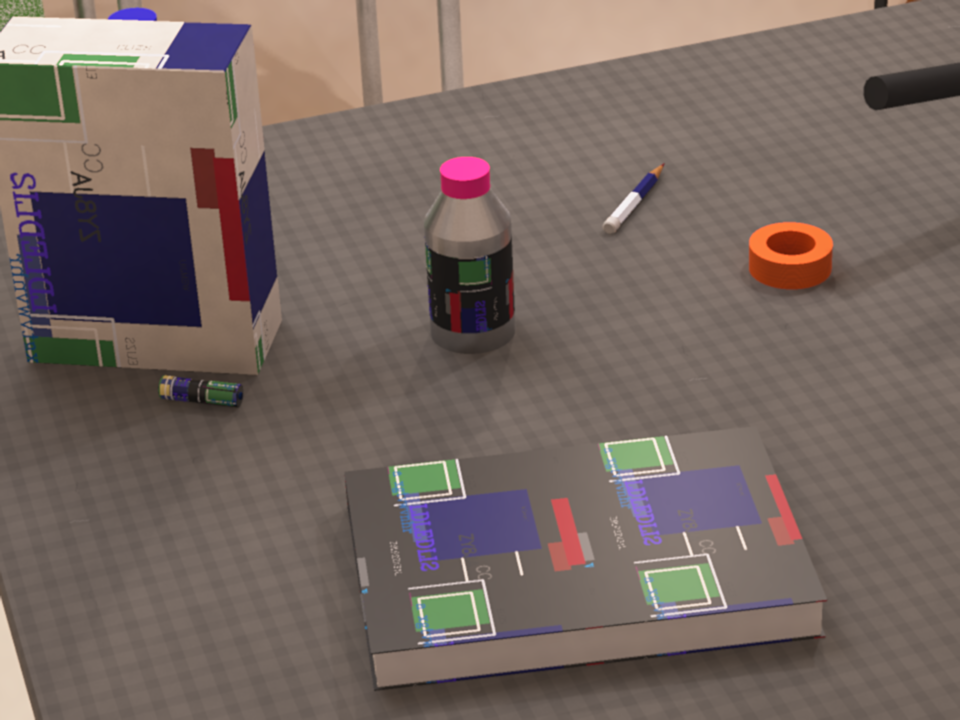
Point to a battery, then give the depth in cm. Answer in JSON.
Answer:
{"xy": [201, 391], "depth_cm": 143.6}

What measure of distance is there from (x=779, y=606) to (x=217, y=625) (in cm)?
29.7

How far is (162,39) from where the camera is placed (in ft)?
4.578

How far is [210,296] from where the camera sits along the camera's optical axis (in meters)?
1.442

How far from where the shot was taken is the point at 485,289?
1456 millimetres

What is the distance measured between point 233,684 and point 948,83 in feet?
2.055

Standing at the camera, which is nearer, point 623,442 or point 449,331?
point 623,442

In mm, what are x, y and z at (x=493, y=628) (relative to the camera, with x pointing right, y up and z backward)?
(7, -137, -1214)

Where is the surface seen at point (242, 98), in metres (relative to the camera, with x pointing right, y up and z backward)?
(-0.140, 0.154, -1.397)

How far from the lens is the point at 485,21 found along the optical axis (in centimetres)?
362.9

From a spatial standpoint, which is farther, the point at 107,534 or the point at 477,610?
the point at 107,534

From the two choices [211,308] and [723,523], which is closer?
[723,523]

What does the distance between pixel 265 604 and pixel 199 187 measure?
26.8cm

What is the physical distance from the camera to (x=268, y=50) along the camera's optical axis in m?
3.574

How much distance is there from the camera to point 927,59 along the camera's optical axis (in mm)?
1800

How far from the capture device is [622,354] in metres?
1.472

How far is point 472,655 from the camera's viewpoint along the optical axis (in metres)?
1.213

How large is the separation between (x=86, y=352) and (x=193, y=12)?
2294mm
